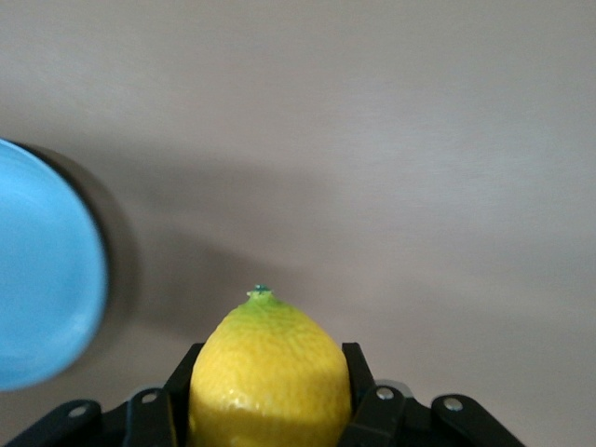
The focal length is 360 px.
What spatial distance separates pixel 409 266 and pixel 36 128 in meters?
0.311

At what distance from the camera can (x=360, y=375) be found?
0.125 m

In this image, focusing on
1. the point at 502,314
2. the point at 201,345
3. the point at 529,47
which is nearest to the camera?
the point at 201,345

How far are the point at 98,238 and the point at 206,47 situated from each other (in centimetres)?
17.1

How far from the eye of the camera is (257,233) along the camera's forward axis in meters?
0.284

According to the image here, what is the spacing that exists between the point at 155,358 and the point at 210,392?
22.5 centimetres

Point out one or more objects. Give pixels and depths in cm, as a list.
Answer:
- lemon (271, 377): 10.6 cm

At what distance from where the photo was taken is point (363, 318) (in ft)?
0.956

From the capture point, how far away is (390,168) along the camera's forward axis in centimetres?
27.3

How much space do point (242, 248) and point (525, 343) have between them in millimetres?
241

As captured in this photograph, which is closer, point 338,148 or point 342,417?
point 342,417

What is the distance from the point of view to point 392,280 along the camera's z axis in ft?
0.937

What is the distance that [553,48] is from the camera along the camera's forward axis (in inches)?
10.05

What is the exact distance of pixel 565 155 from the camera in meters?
0.266

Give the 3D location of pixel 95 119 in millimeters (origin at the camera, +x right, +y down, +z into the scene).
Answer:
(-158, -81, 275)

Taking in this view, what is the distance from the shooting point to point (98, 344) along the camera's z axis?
30.4 centimetres

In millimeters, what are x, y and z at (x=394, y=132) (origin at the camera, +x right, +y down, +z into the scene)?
(70, -69, 269)

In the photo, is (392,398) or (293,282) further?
(293,282)
